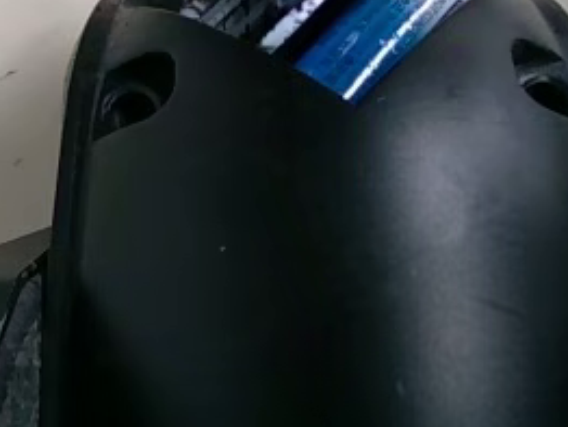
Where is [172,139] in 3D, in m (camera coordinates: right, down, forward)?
(-0.011, -0.007, 0.081)

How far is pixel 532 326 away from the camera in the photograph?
0.246 ft

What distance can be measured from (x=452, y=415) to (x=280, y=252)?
0.065ft

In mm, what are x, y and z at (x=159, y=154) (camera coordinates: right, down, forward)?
(-12, -6, 81)

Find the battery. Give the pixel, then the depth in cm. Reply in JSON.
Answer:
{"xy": [376, 20], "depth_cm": 8.9}

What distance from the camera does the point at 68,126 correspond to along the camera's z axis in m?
0.088

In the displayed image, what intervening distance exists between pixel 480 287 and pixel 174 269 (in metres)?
0.027

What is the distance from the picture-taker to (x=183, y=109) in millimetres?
82

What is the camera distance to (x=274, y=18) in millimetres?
90

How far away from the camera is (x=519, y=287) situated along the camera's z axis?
0.250 ft

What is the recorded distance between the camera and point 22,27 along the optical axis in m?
0.118

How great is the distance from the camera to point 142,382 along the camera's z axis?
2.85 inches

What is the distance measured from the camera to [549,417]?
7.3 cm
